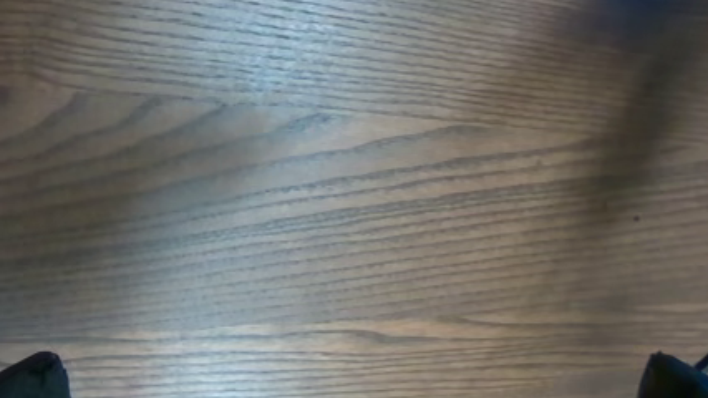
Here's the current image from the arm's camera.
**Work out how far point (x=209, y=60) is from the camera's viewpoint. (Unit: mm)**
~253 millimeters

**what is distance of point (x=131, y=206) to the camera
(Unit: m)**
~0.259 meters

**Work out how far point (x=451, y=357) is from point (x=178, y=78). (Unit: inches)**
~9.4 inches

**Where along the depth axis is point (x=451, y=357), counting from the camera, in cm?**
~35.0 centimeters

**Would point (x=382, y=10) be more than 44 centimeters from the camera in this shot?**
No

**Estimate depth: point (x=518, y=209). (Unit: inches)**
~13.3 inches

